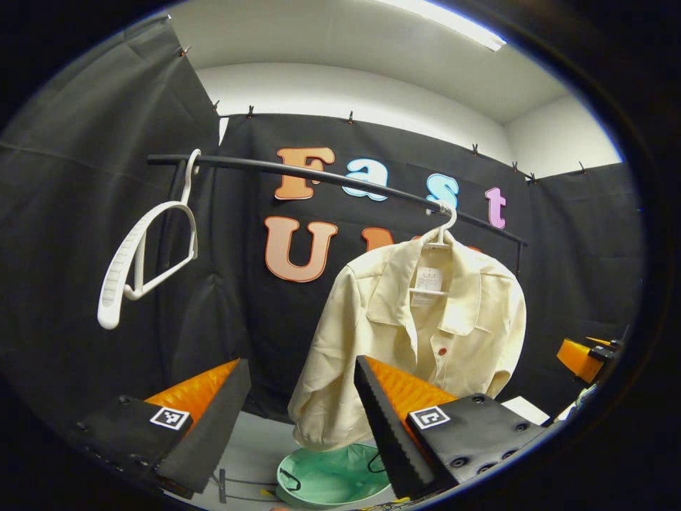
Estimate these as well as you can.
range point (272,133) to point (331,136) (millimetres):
313
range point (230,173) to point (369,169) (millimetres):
663
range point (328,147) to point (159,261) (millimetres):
1042
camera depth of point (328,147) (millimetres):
1035
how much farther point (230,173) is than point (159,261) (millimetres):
688
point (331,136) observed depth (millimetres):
1043
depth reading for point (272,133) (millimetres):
1003
